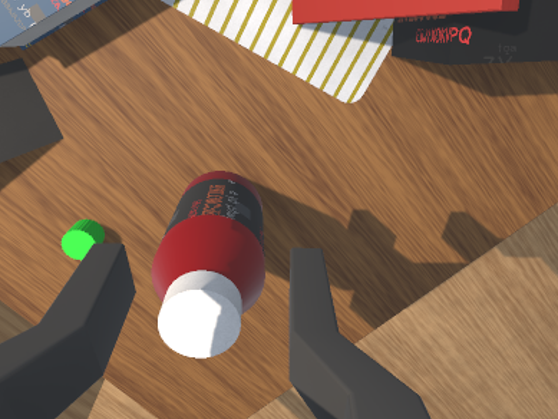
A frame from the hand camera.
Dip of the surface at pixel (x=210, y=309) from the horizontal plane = 0°
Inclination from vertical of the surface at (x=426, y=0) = 31°
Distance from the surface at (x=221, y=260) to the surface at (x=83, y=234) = 11.5 cm
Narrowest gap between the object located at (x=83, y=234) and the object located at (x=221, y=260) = 4.7 cm
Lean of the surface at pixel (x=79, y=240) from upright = 89°
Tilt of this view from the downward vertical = 23°
